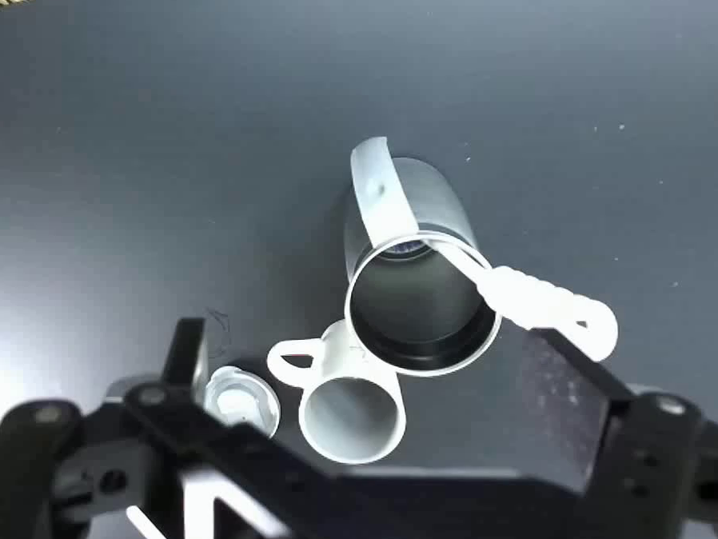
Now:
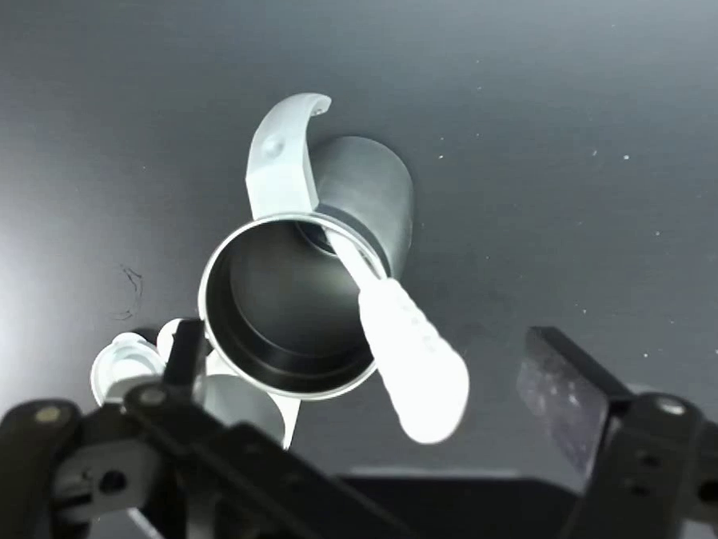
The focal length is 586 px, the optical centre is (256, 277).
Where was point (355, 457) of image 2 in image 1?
[446, 430]
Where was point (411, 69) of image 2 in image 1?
[428, 94]
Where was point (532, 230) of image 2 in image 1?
[558, 202]
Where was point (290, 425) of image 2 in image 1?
[402, 408]
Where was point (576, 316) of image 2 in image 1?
[610, 265]
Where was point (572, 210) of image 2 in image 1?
[588, 179]
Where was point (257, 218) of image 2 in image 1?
[376, 246]
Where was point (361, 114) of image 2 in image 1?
[394, 139]
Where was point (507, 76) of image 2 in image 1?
[509, 83]
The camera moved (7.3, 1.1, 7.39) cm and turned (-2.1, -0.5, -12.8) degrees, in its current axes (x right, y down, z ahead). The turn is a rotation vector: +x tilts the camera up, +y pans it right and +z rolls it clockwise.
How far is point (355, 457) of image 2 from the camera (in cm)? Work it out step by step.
In image 1: (446, 430)
Lens distortion: small
Corrected for the turn = (446, 430) rotated by (2.1, 0.5, 12.8) degrees = (414, 446)
Disparity in x = 414 - 355 = 59 px
Pixels from centre = 414 - 256 = 158 px
Depth = (focal length * move right - pixels from centre * move ahead) / disparity = (586 * 7.3 - 158 * 7.39) / 59 = (4277.8 - 1167.62) / 59 = 3110.18 / 59 = 52.7 cm
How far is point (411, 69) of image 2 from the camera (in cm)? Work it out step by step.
In image 1: (428, 94)
Lens distortion: small
Corrected for the turn = (428, 94) rotated by (2.1, 0.5, 12.8) degrees = (475, 114)
Disparity in x = 475 - 411 = 64 px
Pixels from centre = 475 - 256 = 219 px
Depth = (focal length * move right - pixels from centre * move ahead) / disparity = (586 * 7.3 - 219 * 7.39) / 64 = (4277.8 - 1618.41) / 64 = 2659.39 / 64 = 41.6 cm
